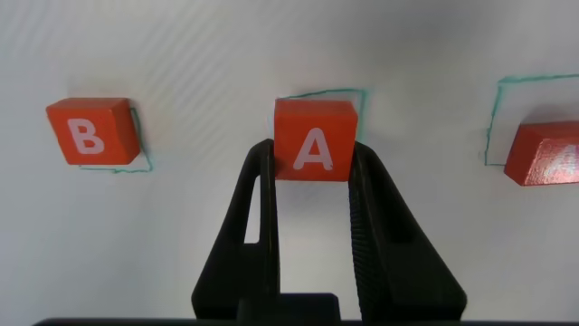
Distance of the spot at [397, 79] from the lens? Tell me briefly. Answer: Its depth is about 14cm.
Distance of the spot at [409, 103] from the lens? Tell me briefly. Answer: Its depth is about 14cm.
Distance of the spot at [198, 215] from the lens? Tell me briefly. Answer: Its depth is about 17cm.
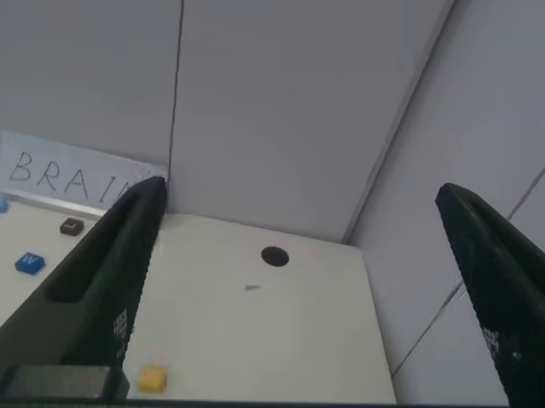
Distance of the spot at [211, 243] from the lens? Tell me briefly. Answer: Its depth is about 76cm.
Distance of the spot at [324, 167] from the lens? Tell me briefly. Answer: Its depth is about 75cm.
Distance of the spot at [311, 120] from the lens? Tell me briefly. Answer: Its depth is about 69cm.
